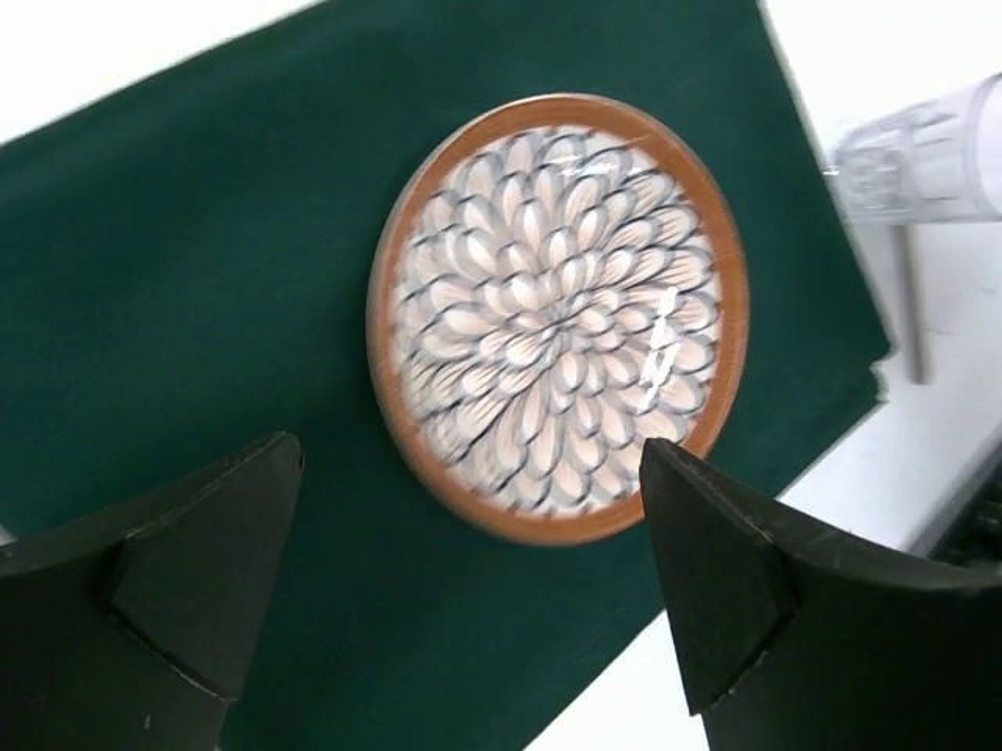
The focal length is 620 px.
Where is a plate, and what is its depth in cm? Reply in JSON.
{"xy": [558, 288], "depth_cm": 30.9}
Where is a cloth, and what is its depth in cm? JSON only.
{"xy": [193, 222], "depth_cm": 23.8}
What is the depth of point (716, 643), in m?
0.098
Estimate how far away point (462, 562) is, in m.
0.304
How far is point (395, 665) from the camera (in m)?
0.291
